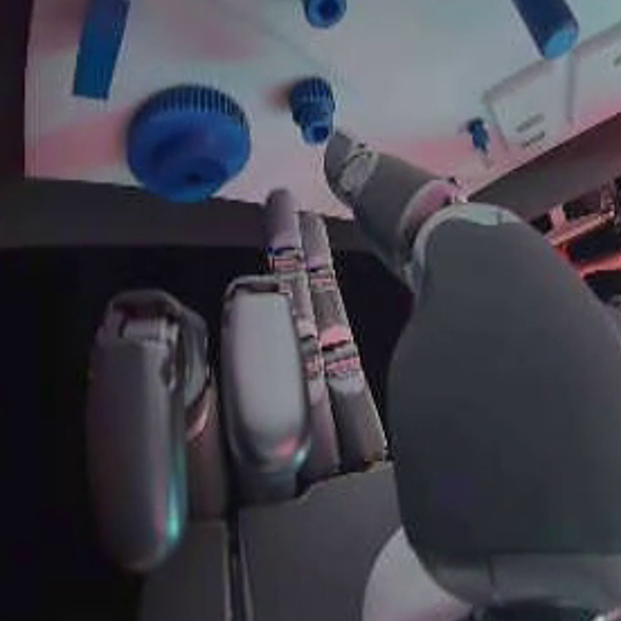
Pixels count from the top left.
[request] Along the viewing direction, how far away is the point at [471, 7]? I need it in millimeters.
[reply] roughly 89 millimeters
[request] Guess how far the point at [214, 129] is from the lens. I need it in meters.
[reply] roughly 0.129 meters
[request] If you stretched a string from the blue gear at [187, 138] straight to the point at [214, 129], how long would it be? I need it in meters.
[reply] roughly 0.013 meters
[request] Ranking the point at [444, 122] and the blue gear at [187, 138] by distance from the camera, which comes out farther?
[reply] the point at [444, 122]
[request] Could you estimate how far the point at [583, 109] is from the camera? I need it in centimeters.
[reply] roughly 16.3 centimeters
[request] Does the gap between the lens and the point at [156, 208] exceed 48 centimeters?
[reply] no
